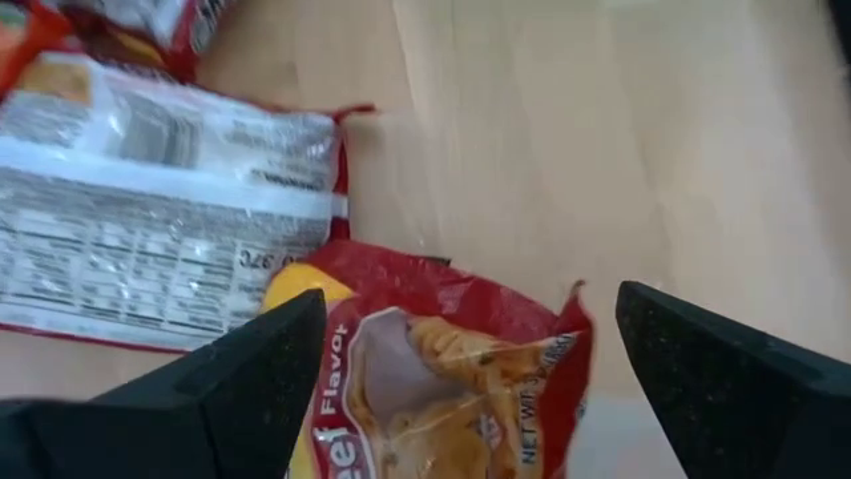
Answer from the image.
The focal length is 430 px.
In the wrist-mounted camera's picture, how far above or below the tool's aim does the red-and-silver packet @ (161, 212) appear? Up by 0.4 inches.
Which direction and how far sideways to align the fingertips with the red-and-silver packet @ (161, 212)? Left by 4.1 inches.
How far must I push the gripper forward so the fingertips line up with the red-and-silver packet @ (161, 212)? 2.0 inches.
